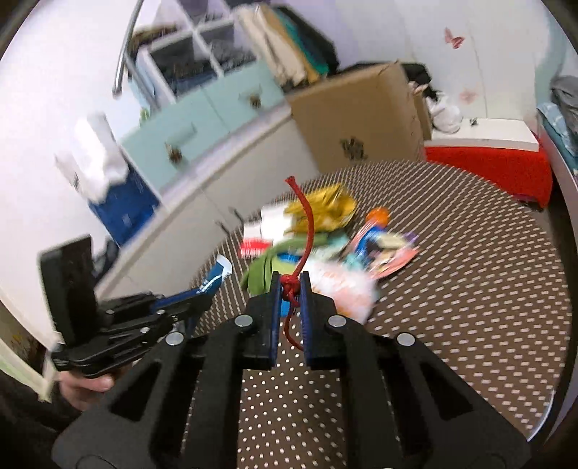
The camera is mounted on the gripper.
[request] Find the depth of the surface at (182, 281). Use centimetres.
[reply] The surface at (182, 281) sits about 66.8 centimetres away.
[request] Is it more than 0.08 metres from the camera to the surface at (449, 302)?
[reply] Yep.
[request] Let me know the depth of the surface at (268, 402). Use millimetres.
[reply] I'd say 168 millimetres.
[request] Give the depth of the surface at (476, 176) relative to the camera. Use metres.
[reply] Roughly 0.245 metres from the viewpoint.
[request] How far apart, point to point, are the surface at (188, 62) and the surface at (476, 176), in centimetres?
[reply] Approximately 98.3 centimetres.
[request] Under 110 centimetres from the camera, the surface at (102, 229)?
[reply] Yep.
